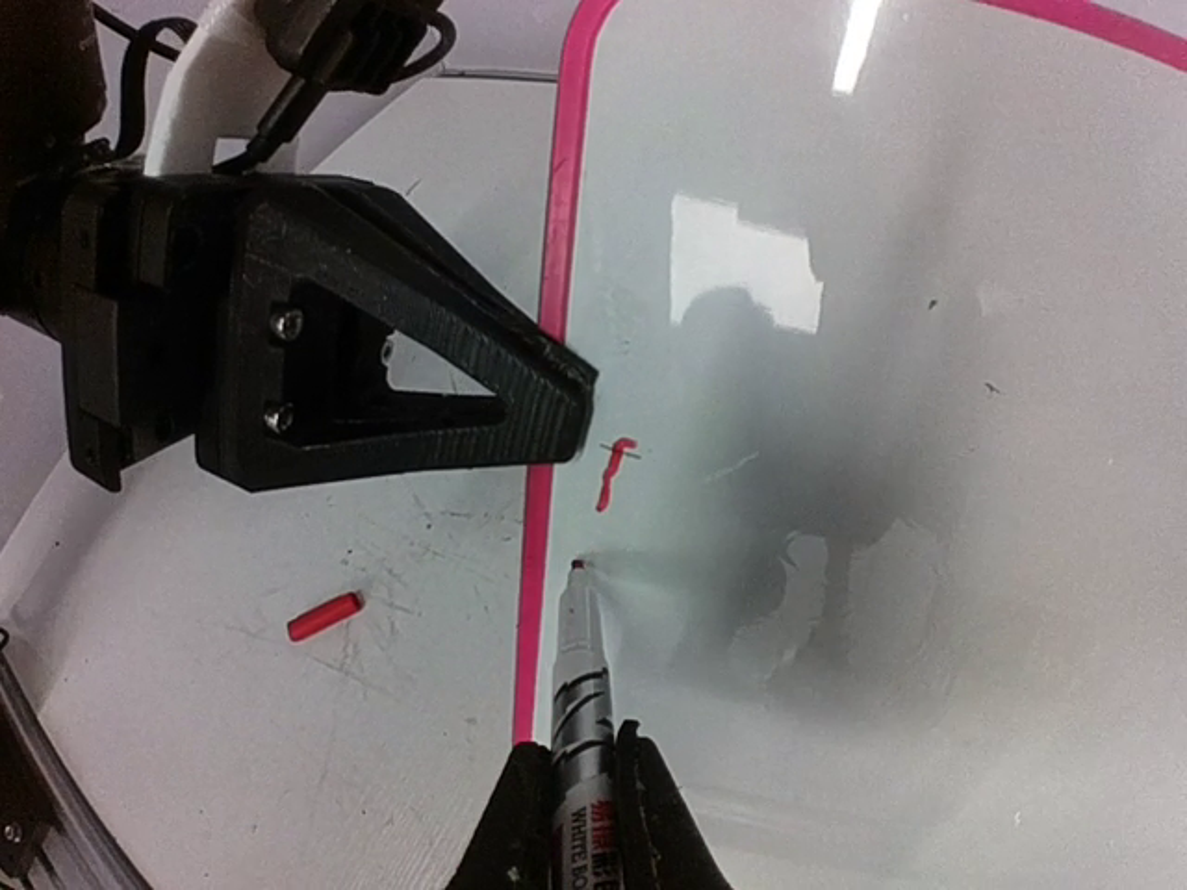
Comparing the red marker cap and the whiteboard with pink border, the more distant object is the red marker cap.
